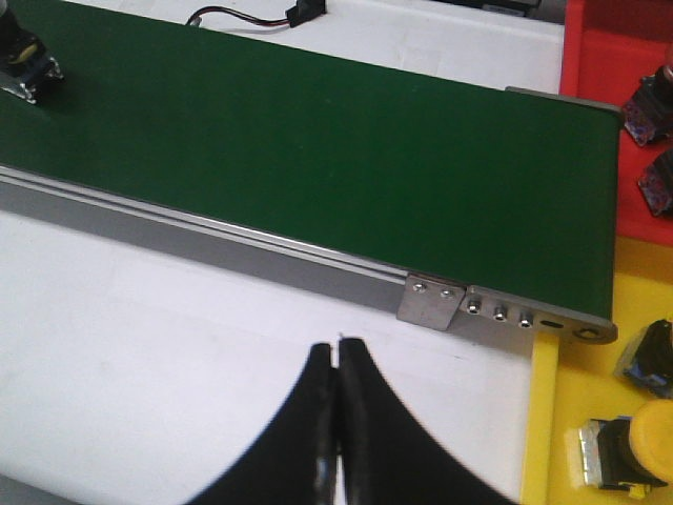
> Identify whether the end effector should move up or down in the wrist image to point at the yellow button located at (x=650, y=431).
down
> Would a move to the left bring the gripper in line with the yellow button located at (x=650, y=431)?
Nope
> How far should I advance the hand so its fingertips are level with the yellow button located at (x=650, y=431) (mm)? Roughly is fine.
98
